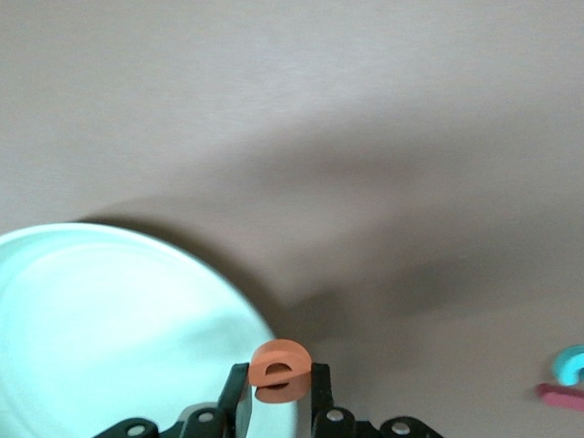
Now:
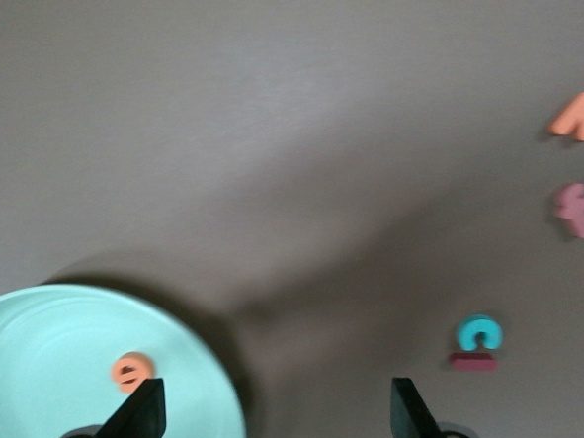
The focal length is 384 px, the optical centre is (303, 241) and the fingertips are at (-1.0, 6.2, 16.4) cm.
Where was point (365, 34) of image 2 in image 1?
out of view
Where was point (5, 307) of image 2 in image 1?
[23, 244]
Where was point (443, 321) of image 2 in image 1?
[538, 347]
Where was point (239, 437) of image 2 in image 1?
[284, 434]
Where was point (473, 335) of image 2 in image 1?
[578, 369]
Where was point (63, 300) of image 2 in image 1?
[90, 244]
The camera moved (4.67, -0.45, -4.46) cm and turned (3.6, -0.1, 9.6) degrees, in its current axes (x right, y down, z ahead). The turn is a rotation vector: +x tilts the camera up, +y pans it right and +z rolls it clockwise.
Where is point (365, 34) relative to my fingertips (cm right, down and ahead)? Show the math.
In image 1: out of view, so can't triangulate
Depth ≈ 20.3 cm
Right of the camera ≈ 3.3 cm
Down from the camera ≈ -11.1 cm
Offset = (right, down, depth) − fingertips = (3.3, -11.1, 20.3) − (-1.0, 6.2, 16.4) = (4.3, -17.3, 3.9) cm
Would closing now pinch that exact spot? no
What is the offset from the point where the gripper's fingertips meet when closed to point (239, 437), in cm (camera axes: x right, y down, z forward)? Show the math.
In image 1: (284, 434)
Lens distortion: small
Corrected for the turn = (284, 434) rotated by (-3.6, 0.1, -9.6) degrees = (320, 466)
Parallax in x = 320 − 239 = 81 px
Pixels from centre = 320 − 303 = 17 px
Depth = (focal length × move right − pixels from centre × move ahead) ÷ parallax = (384 × 4.67 − 17 × (-4.46)) ÷ 81 = (1793.28 − (-75.82)) ÷ 81 = 1869.1 ÷ 81 = 23.1 cm
Right of the camera = (x − centre x) × depth ÷ focal length = (239 − 303) × 23.1 ÷ 384 = -3.9 cm
Down from the camera = (y − centre y) × depth ÷ focal length = (437 − 241) × 23.1 ÷ 384 = 11.8 cm
Offset = (right, down, depth) − fingertips = (-3.9, 11.8, 23.1) − (-1.0, 6.2, 16.4) = (-2.9, 5.6, 6.7) cm
Would closing now pinch that exact spot? no
